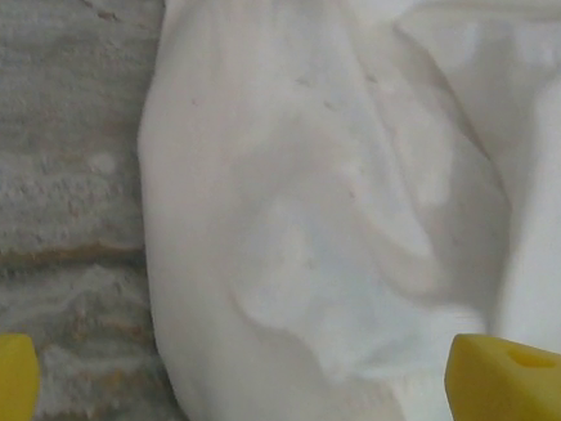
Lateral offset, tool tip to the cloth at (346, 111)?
Right 0.041 meters
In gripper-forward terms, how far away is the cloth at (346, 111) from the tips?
0.120 meters
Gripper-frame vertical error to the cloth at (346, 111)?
Up 0.009 meters
